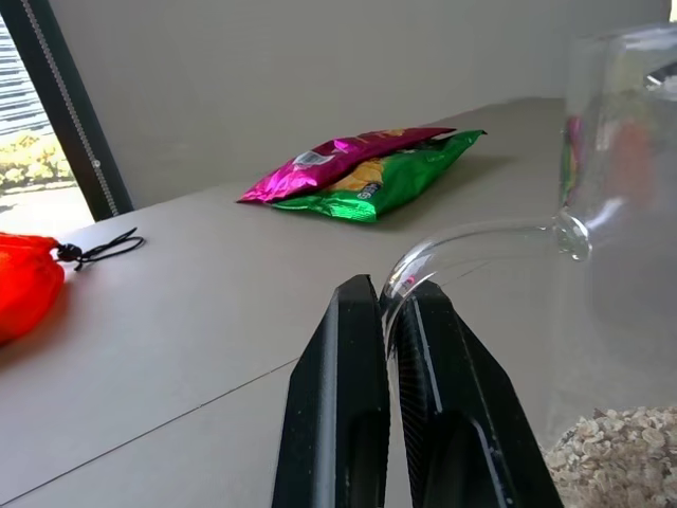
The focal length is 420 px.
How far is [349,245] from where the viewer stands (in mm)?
313

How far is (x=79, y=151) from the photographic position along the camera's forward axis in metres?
0.683

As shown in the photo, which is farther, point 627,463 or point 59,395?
point 59,395

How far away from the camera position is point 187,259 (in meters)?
0.352

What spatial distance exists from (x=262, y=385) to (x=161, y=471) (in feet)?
0.171

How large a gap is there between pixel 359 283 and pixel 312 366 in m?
0.023

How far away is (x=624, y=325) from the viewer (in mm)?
171

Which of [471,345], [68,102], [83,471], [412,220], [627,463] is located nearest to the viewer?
[471,345]

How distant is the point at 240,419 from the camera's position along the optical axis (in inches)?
6.81

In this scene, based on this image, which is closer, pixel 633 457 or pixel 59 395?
pixel 633 457

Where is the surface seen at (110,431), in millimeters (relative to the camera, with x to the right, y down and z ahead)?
(-100, 76, 180)

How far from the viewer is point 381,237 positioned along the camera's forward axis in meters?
0.314

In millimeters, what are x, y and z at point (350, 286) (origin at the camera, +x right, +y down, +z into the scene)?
(2, 6, 83)

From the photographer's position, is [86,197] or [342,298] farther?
[86,197]

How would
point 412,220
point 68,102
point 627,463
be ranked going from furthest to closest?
point 68,102 > point 412,220 > point 627,463

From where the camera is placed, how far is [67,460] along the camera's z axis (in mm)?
169

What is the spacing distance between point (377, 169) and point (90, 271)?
0.271 meters

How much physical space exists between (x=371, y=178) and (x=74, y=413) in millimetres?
267

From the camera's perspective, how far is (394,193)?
0.358 meters

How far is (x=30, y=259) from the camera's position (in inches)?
11.62

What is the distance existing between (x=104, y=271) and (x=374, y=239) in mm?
239

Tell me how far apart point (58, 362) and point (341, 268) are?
0.580 feet

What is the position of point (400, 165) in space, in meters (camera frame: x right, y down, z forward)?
(0.056, -0.082, 0.378)
